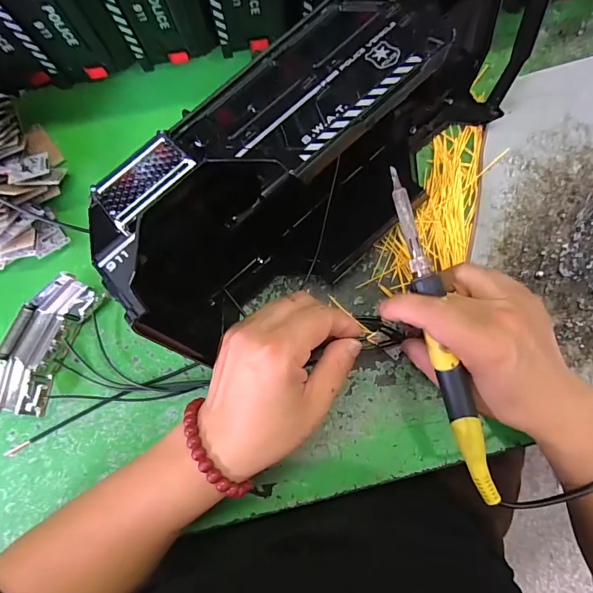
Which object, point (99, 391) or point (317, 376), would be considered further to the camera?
point (99, 391)

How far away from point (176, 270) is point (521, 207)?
0.832 ft

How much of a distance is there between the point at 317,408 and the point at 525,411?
12.7 cm

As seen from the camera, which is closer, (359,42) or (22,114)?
(359,42)

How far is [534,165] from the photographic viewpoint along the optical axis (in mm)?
304

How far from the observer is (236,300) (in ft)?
0.977

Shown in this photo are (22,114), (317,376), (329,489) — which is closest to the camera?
(317,376)

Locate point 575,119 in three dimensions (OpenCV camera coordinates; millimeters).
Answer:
(213, -132, 308)

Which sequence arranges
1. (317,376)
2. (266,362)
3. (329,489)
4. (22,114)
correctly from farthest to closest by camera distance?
1. (22,114)
2. (329,489)
3. (317,376)
4. (266,362)

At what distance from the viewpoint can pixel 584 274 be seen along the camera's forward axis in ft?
0.964

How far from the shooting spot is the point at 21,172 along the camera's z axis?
282 millimetres

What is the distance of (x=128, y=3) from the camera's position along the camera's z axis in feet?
0.830

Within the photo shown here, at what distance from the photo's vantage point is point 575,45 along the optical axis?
0.328 m

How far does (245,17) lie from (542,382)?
0.295m

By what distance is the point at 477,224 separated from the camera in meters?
0.302

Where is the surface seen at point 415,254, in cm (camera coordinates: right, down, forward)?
(7.4, -2.4, 24.8)

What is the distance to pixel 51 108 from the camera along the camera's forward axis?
33.4 cm

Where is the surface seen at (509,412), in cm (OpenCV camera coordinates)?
(13.2, 7.2, 23.8)

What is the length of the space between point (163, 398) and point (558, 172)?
33.9 cm

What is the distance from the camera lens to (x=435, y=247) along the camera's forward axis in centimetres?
30.7

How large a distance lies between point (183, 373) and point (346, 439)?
0.129m

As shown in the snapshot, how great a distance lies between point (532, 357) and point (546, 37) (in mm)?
268

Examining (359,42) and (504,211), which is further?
(504,211)
